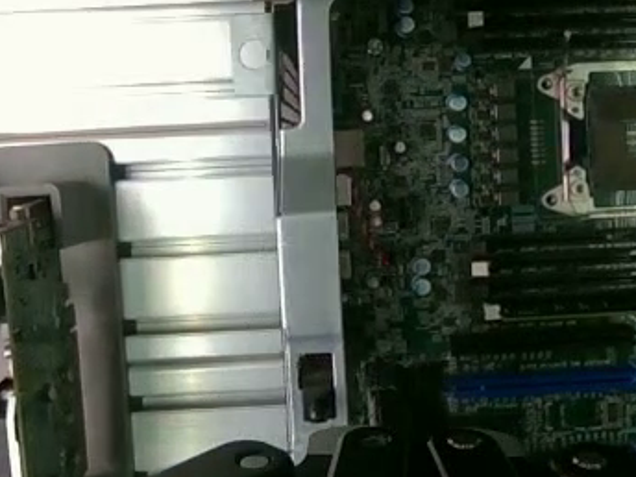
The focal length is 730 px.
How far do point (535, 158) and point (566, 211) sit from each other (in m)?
0.030

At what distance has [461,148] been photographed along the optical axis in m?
0.346

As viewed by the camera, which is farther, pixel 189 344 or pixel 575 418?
pixel 189 344

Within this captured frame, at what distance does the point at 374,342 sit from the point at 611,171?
5.59 inches

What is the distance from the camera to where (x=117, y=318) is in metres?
0.380

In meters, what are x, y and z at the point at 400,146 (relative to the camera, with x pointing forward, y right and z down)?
(0.336, 0.039, -0.043)

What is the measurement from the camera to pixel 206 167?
0.372 metres

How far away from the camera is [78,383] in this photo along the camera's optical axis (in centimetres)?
36.7

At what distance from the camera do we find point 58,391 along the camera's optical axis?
0.339m

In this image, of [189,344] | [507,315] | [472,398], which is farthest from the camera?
[189,344]

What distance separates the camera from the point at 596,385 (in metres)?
0.353

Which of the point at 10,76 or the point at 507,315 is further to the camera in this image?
the point at 10,76

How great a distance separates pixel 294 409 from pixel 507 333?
6.81 inches

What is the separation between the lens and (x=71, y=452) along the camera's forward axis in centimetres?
35.3

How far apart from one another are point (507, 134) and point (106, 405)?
242mm

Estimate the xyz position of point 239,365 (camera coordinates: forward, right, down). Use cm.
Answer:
(38.4, -4.0, 6.4)

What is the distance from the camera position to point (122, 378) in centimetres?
38.4
